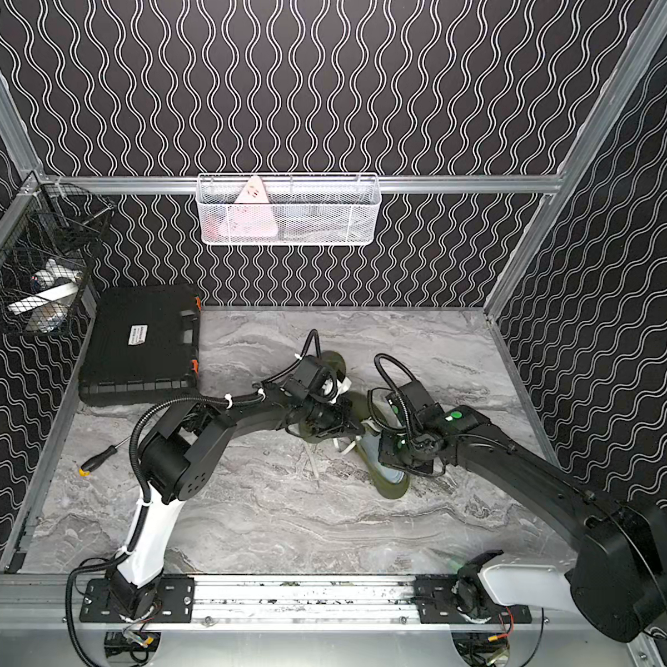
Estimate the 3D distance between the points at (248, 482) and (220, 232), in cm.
55.3
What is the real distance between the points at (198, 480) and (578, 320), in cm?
88.0
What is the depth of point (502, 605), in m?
0.62
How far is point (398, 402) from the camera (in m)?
0.69
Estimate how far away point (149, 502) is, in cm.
57.8
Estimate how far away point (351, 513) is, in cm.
86.5
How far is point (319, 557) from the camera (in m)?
0.81
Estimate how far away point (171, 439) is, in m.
0.57
